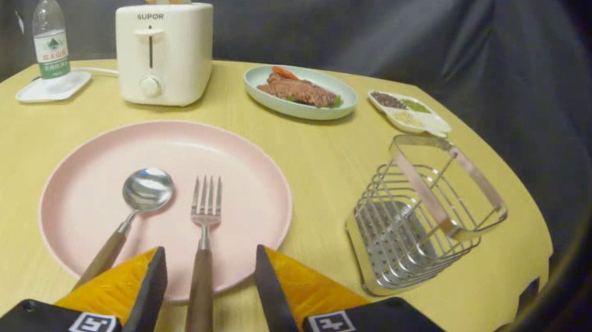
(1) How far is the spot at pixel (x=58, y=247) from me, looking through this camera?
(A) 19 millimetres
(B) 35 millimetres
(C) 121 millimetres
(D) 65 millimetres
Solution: (C)
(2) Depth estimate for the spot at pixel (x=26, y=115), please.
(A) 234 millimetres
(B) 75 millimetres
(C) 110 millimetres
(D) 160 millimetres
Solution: (A)
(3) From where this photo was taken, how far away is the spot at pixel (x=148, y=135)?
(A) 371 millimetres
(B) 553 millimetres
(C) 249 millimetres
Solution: (C)
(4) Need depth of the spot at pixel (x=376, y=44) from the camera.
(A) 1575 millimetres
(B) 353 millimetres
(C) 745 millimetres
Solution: (C)
